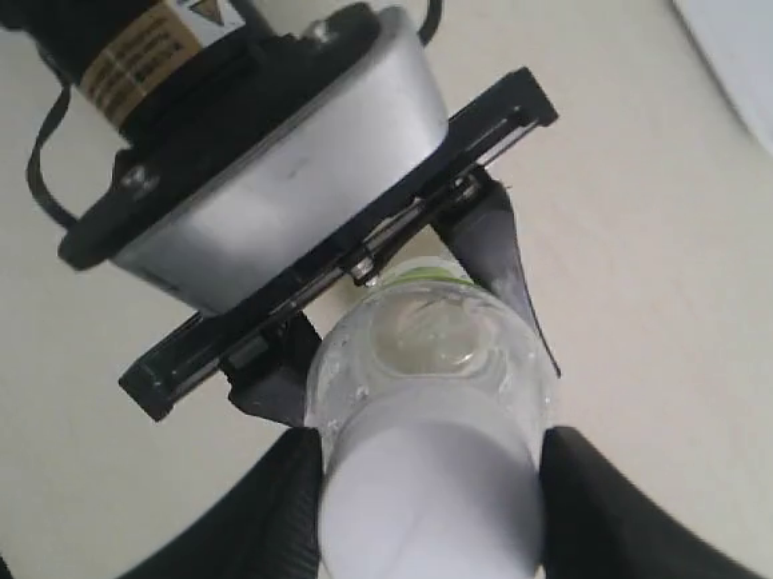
1. how much do we shift the wrist sideways to center the fingers on the bottle
(in inches)
Left by 0.2 inches.
